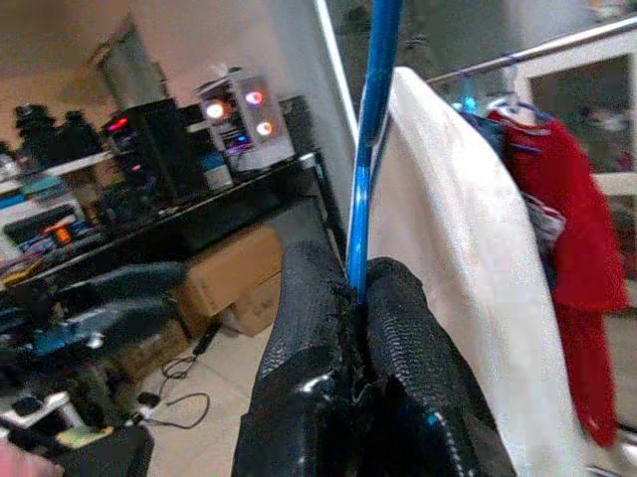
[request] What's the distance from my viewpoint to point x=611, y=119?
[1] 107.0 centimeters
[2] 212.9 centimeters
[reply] 1
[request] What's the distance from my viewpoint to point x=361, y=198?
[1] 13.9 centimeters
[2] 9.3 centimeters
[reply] 2
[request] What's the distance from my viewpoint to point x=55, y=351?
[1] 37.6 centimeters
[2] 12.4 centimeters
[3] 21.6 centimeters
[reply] 3
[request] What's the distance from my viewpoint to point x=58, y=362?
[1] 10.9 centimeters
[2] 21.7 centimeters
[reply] 2
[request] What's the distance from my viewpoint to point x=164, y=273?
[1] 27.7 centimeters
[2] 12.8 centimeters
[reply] 1
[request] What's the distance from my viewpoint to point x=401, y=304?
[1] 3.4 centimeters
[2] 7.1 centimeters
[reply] 2
